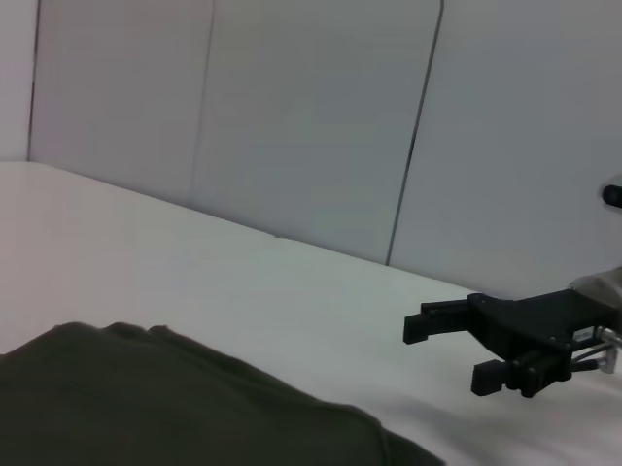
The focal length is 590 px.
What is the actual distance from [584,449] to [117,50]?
37.35 inches

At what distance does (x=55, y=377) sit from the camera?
411mm

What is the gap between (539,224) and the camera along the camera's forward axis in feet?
2.616

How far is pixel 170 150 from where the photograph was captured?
103.6 cm

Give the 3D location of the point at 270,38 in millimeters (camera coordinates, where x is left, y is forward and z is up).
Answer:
(53, 927, 310)

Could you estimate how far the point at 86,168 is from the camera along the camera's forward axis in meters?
1.124

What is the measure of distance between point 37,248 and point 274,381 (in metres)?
0.371

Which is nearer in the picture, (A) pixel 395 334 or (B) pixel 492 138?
(A) pixel 395 334

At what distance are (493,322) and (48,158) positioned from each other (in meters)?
0.996

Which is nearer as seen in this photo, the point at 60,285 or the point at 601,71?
the point at 60,285

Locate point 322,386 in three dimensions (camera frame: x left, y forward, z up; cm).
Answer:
(-1.4, 46.5, -11.8)

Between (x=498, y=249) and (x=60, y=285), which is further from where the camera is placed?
(x=498, y=249)

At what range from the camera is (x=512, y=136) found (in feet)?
2.617

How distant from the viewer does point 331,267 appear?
32.49 inches

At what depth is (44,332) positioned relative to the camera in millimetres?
476

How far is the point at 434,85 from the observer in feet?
2.731

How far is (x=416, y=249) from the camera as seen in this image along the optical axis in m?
0.871

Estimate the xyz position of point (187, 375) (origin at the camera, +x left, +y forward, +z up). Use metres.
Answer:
(0.088, 0.445, -0.104)

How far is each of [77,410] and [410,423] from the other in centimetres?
22.9

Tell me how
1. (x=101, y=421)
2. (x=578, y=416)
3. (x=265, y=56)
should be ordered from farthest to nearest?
1. (x=265, y=56)
2. (x=578, y=416)
3. (x=101, y=421)

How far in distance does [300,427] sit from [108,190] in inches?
30.03

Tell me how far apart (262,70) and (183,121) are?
0.174m

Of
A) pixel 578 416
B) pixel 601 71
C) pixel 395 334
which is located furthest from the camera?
pixel 601 71
